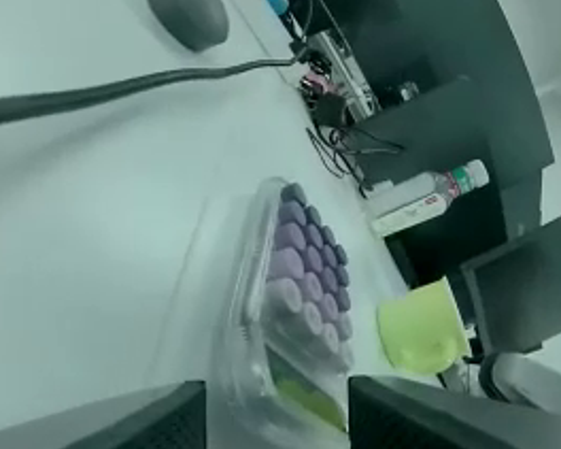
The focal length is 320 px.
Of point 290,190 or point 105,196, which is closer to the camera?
point 105,196

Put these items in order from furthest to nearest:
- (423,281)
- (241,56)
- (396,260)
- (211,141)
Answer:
(423,281)
(396,260)
(241,56)
(211,141)

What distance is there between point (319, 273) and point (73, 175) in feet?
0.411

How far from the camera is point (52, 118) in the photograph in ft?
0.303

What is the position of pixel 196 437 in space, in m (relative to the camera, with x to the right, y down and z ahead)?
(-0.024, 0.061, 0.080)

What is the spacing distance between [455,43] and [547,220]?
2.460 meters

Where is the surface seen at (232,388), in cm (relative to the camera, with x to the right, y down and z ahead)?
(-1.5, 5.3, 9.7)

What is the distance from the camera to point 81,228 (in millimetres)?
90

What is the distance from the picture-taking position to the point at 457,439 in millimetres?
54

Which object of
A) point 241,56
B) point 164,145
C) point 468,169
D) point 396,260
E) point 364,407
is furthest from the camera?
point 396,260

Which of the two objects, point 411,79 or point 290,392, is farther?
point 411,79

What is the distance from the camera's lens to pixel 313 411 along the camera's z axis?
109 millimetres

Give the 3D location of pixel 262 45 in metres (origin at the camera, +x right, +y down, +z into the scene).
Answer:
(-0.023, -0.237, 0.390)

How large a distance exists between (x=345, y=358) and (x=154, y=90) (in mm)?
167

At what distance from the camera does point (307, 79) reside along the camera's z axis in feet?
1.591

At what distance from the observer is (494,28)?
562mm

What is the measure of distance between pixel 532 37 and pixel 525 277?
11.186 feet

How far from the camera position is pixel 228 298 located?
0.461 feet

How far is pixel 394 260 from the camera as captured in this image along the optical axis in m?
0.617

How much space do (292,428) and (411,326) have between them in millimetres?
255

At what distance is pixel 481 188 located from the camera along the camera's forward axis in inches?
22.55

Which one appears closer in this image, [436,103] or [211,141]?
[211,141]

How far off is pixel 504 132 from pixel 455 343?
60.5 cm
